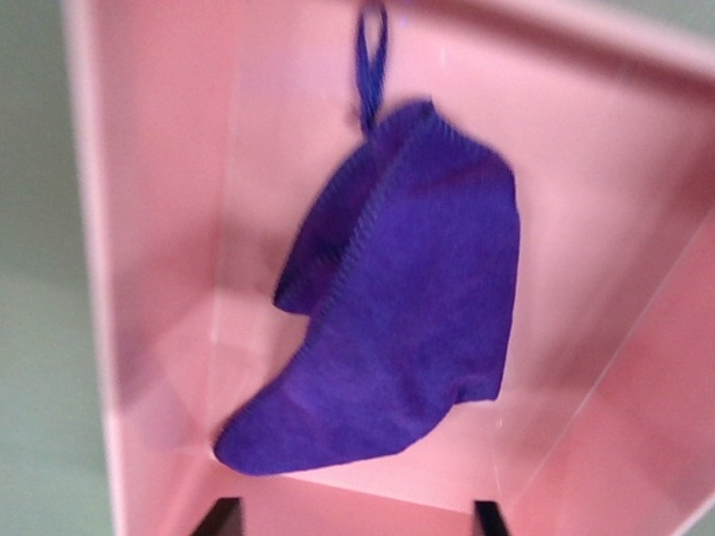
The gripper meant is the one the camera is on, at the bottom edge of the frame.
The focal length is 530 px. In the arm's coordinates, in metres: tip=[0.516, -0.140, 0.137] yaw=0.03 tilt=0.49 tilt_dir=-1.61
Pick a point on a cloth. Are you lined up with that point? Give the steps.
Cloth: pixel (394, 302)
Spot straight below the gripper: (378, 336)
Gap right in the picture: about 0.008 m
Gap up in the picture: about 0.019 m
Picture right, in the arm's axes = (cos(yaw), sin(yaw)) = (cos(0.03), sin(0.03)) = (1.000, 0.030)
Picture up, in the arm's axes = (-sin(yaw), cos(yaw)) = (-0.030, 1.000)
Move = gap right * picture right + gap up * picture up = 0.008 * (1.000, 0.030) + 0.019 * (-0.030, 1.000) = (0.007, 0.019) m
New position = tip + move = (0.516, -0.140) + (0.007, 0.019) = (0.523, -0.121) m
Distance to move = sqrt(0.007^2 + 0.019^2) = 0.02025 m
Lined up (within 0.02 m)? 0.02025 >= 0.02, so no
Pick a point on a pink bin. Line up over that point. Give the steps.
Pink bin: pixel (696, 342)
Spot straight below the gripper: (378, 336)
Gap right in the picture: about 0.143 m
Gap up in the picture: about 0.005 m
Picture right, in the arm's axes = (cos(yaw), sin(yaw)) = (cos(0.03), sin(0.03)) = (1.000, 0.030)
Picture up, in the arm's axes = (-sin(yaw), cos(yaw)) = (-0.030, 1.000)
Move = gap right * picture right + gap up * picture up = 0.143 * (1.000, 0.030) + 0.005 * (-0.030, 1.000) = (0.143, 0.009) m
New position = tip + move = (0.516, -0.140) + (0.143, 0.009) = (0.659, -0.131) m
Distance to move = sqrt(0.143^2 + 0.009^2) = 0.143 m
Lined up before moving (within 0.02 m)? 0.143 >= 0.02, so no
